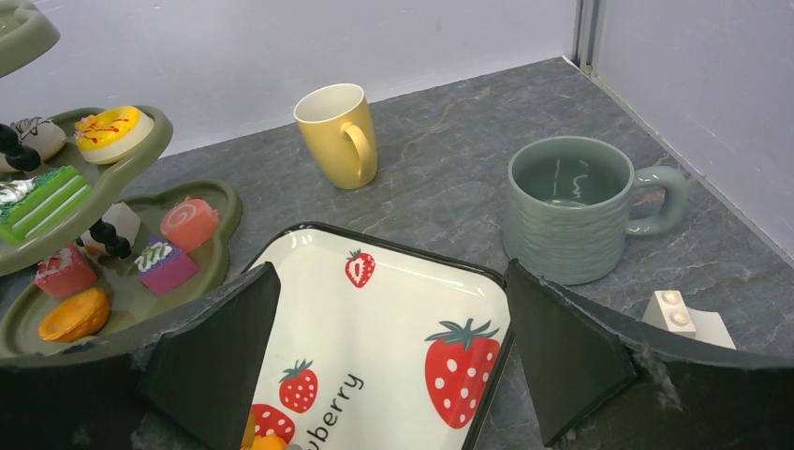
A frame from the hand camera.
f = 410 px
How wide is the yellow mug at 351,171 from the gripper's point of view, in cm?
7.3 cm
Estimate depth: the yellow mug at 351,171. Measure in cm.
45.9 cm
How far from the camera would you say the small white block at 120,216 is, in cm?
48.8 cm
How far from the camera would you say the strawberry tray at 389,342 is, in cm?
33.1 cm
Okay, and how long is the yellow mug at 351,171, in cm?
12.0 cm
